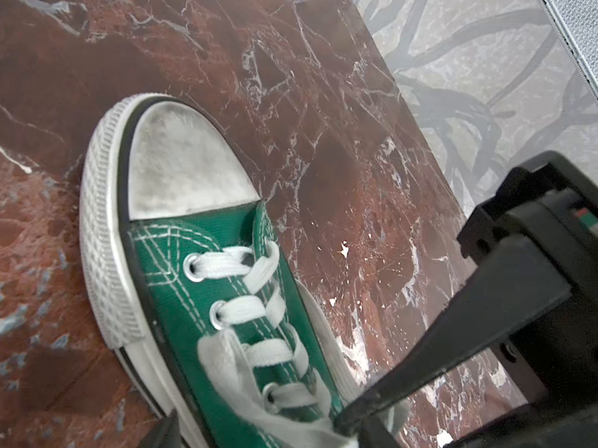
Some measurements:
* **more remote of point (382, 192) and point (22, 150):** point (382, 192)
* **more remote of point (198, 255) and point (308, 72):** point (308, 72)
* **camera range to point (104, 340):** 123 millimetres
* **measured depth of point (91, 390):** 114 millimetres
* **Euclidean distance point (198, 255) to point (382, 192):** 295 millimetres
